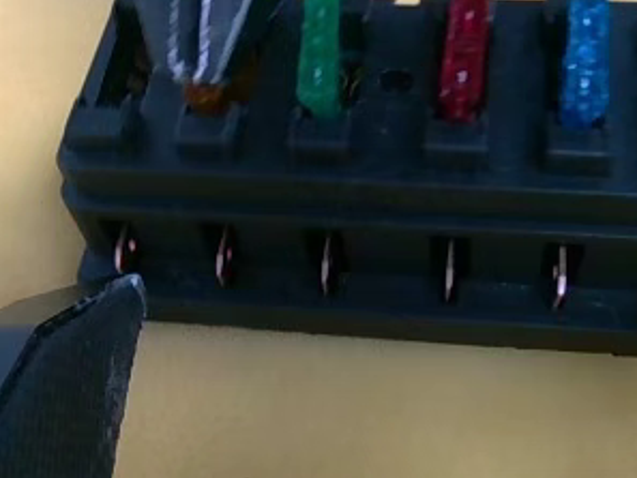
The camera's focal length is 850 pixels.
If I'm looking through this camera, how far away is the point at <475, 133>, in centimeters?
10.8 centimeters
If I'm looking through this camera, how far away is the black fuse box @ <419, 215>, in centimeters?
11.3 centimeters
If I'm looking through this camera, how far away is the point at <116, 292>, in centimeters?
9.4 centimeters
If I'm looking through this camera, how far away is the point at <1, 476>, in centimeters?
6.6 centimeters
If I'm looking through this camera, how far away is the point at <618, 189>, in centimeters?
10.7 centimeters
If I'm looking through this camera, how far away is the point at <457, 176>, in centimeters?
10.9 centimeters
